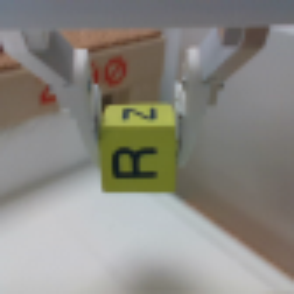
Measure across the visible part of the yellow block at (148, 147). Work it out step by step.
Physical size ≈ 4.0 cm
Edge pixels: (99, 147), (176, 147)
Size in the image = 176 - 99 = 77 px
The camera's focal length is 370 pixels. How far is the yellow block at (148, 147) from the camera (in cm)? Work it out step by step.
Depth = focal length · physical size / size in the image = 370 · 4.0 / 77 = 19.2 cm
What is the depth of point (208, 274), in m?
0.239
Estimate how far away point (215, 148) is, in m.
0.312
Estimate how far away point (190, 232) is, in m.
0.267
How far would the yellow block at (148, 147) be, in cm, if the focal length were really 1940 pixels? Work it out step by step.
Depth = focal length · physical size / size in the image = 1940 · 4.0 / 77 = 100.8 cm
